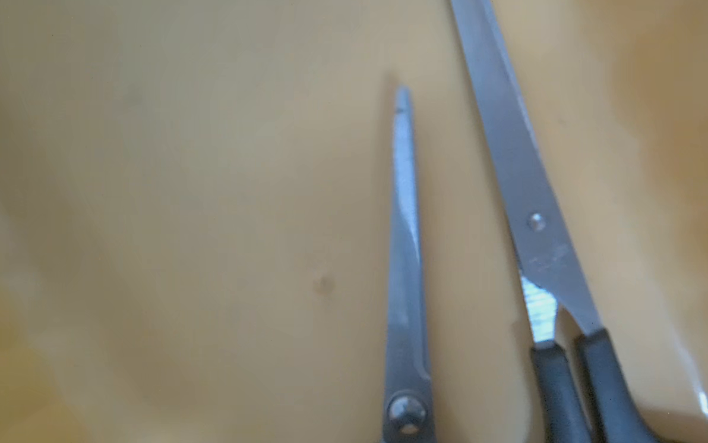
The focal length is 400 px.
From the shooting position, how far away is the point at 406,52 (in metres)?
0.08

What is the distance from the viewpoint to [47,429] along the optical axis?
0.331 feet

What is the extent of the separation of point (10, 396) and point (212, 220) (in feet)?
0.19

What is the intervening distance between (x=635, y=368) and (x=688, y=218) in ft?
0.10

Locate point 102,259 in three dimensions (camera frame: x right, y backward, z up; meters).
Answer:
(-0.058, -0.104, -0.009)

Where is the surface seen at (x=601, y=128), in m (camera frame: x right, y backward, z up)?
(0.048, -0.072, 0.017)

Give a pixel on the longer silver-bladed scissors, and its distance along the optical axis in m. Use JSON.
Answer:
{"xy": [521, 181], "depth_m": 0.076}

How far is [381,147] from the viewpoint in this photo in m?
0.09

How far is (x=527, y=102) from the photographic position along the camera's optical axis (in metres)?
0.08

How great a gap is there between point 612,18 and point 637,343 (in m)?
0.06

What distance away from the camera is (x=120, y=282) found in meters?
0.10

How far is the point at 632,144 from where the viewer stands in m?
0.07

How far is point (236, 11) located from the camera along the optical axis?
9.3cm

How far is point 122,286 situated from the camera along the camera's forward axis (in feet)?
0.34

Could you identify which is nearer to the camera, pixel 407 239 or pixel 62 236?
pixel 407 239

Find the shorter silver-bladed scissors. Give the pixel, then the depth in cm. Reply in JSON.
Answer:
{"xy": [407, 293], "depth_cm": 8.3}

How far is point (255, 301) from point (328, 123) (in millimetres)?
41

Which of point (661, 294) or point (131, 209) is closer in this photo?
point (661, 294)
